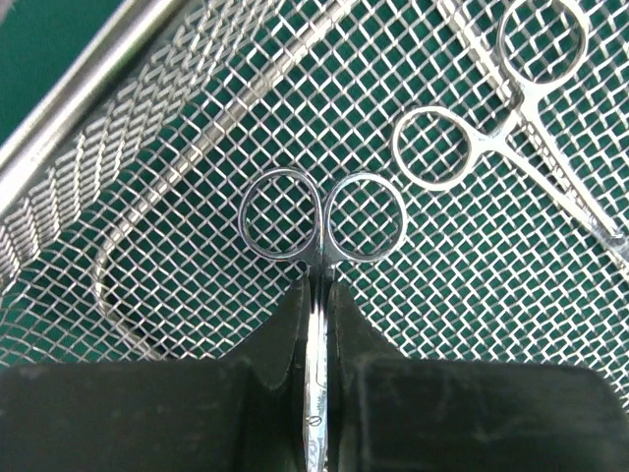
Checking: how far is the point at 326,74 from my camera right now?
[1] 12.8 centimeters
[2] 21.5 centimeters
1
Is the point at 600,63 or the point at 242,324 the nearer one?
[1] the point at 600,63
[2] the point at 242,324
1
Is the point at 197,295 or is the point at 291,28 the farther one from the camera?
[1] the point at 291,28
[2] the point at 197,295
2
Distance of the point at 62,345 from the lens?
[1] 9.4 centimeters
[2] 16.0 centimeters
2
Find the depth of the point at 312,243.
[1] 7.5 centimeters
[2] 14.5 centimeters
[3] 28.1 centimeters
2
distance from the point at 600,63 to the point at 312,243?
[1] 10.7 centimeters
[2] 2.2 centimeters
[3] 6.3 centimeters
[4] 3.7 centimeters
1
